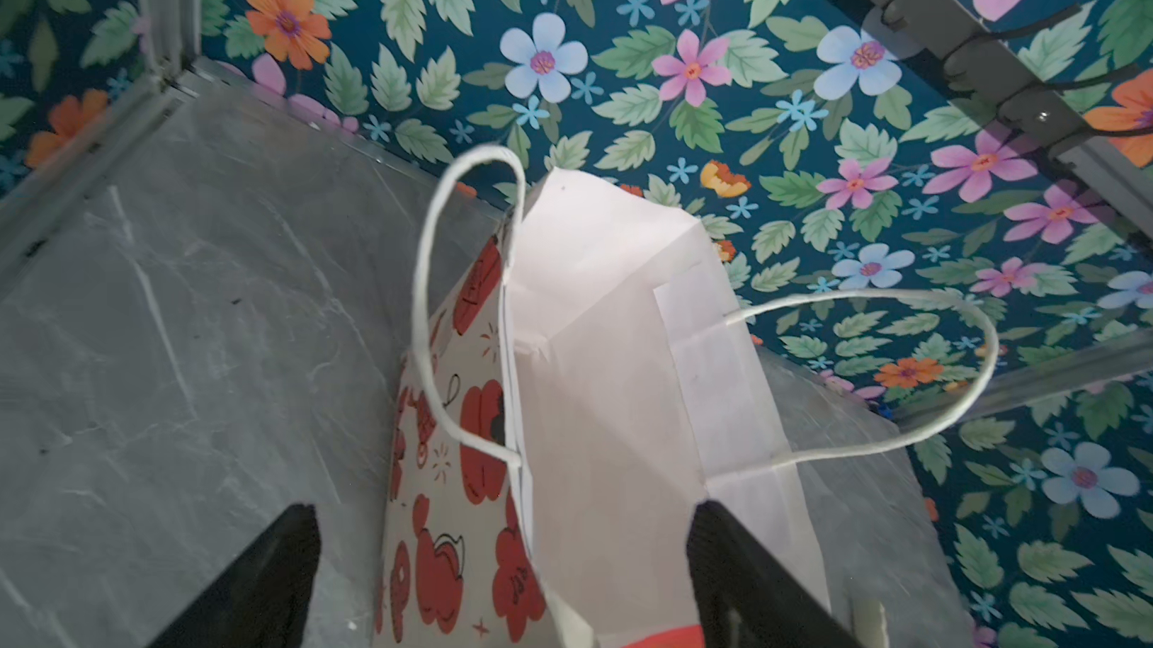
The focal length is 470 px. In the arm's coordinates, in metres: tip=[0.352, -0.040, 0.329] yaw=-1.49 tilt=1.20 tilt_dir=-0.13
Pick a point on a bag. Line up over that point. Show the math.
Bag: at (548, 588)
Spot straight below the gripper: (276, 635)
Gap right in the image: about 0.059 m
Gap up in the image: about 0.003 m
Image right, in the arm's axes = (cos(yaw), sin(yaw)) = (cos(-1.49), sin(-1.49)) = (0.081, -0.997)
Image up, in the arm's axes = (-sin(yaw), cos(yaw)) = (0.997, 0.081)
Move = gap right * image right + gap up * image up = 0.059 * (0.081, -0.997) + 0.003 * (0.997, 0.081) = (0.008, -0.059) m
New position = tip + move = (0.352, -0.040) + (0.008, -0.059) = (0.360, -0.099) m
Distance to move = sqrt(0.008^2 + (-0.059)^2) = 0.060 m
Lined up before the move (within 0.02 m)? 0.060 >= 0.02, so no
